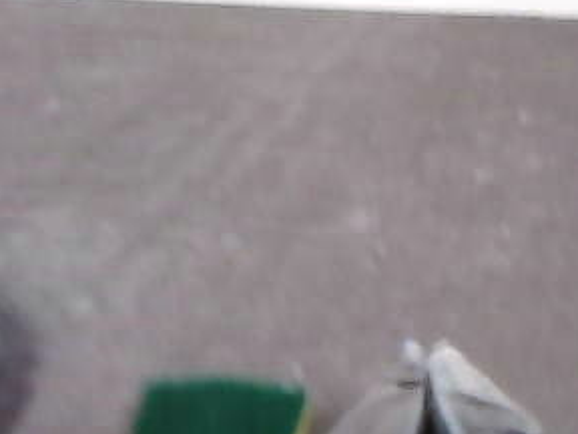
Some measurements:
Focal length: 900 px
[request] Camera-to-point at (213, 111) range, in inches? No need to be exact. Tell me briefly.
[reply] The point at (213, 111) sits about 26 inches away.
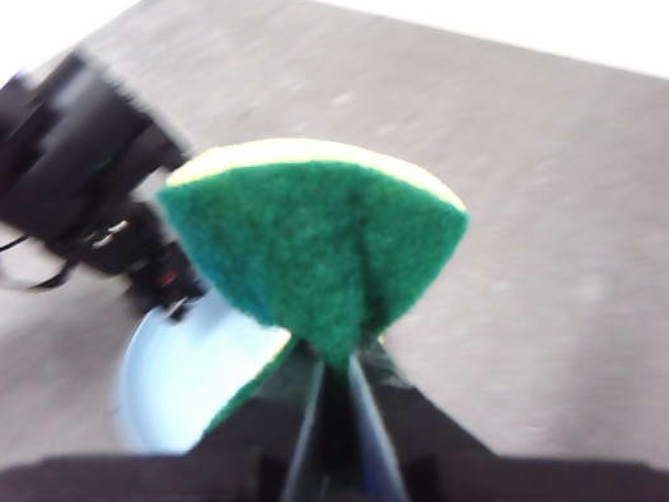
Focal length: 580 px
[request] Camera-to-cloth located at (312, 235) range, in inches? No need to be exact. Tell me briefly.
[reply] The cloth located at (312, 235) sits about 4 inches away.
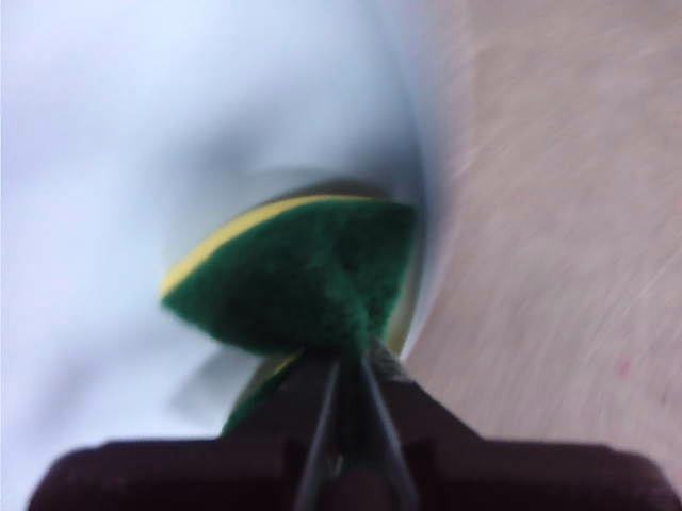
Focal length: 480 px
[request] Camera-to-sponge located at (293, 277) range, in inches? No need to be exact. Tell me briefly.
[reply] The sponge located at (293, 277) sits about 5 inches away.
